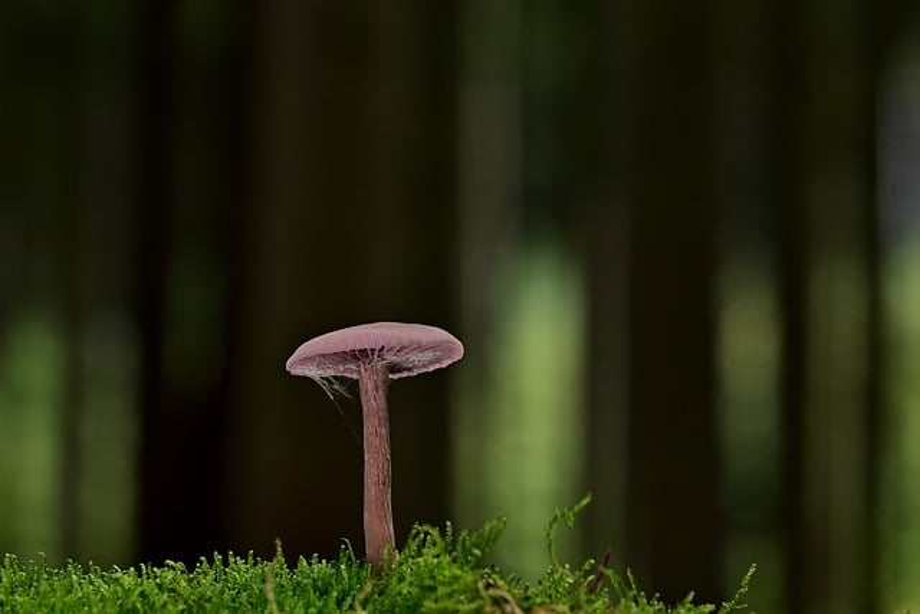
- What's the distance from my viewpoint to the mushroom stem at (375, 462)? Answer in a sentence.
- Looking through the camera, the mushroom stem at (375, 462) is about 30.0 cm away.
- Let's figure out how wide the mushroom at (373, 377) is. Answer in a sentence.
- To fit around the mushroom at (373, 377), the fingers should spread 3.6 cm.
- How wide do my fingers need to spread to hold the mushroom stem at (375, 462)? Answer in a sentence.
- A grasp on the mushroom stem at (375, 462) requires a jaw opening of about 0.5 cm.
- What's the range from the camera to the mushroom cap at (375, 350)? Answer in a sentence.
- In this image, the depth of the mushroom cap at (375, 350) is roughly 29.9 cm.
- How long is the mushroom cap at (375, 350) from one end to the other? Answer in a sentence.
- In the real world, the longest dimension of the mushroom cap at (375, 350) is about 3.8 cm.
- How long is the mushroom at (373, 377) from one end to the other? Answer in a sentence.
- The physical length of the mushroom at (373, 377) comes to roughly 5.3 cm.
